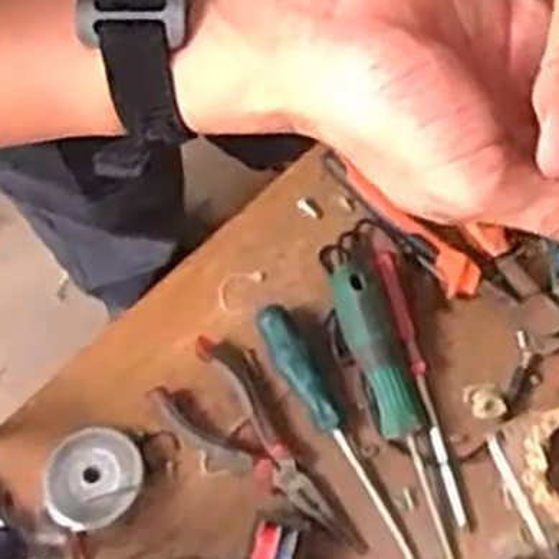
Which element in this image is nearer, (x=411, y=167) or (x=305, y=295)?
(x=411, y=167)

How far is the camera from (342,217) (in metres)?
0.77

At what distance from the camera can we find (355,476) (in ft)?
2.39

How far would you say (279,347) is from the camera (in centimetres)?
72.5

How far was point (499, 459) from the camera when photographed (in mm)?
705

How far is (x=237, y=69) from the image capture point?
1.086ft

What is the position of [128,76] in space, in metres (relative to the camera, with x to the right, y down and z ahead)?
(-0.046, -0.062, 0.342)

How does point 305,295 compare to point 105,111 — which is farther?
point 305,295

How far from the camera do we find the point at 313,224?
2.532 ft

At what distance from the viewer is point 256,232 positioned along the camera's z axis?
2.539 feet

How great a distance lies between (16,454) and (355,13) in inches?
18.79

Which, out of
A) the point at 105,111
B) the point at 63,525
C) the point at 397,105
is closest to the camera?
the point at 397,105

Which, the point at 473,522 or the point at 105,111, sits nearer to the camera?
the point at 105,111

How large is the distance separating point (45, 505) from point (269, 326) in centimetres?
17.5

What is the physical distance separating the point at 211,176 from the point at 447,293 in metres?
0.76

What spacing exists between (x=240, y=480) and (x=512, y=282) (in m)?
0.21

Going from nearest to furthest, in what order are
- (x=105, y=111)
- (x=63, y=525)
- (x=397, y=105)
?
1. (x=397, y=105)
2. (x=105, y=111)
3. (x=63, y=525)

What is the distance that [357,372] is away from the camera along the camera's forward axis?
735mm

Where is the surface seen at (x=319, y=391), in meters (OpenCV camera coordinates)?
(0.025, 0.069, 0.723)

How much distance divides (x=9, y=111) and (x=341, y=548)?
17.03 inches

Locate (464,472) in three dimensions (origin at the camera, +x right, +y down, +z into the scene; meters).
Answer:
(0.115, 0.119, 0.726)

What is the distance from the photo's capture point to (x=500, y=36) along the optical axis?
0.35 metres

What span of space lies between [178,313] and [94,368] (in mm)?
65
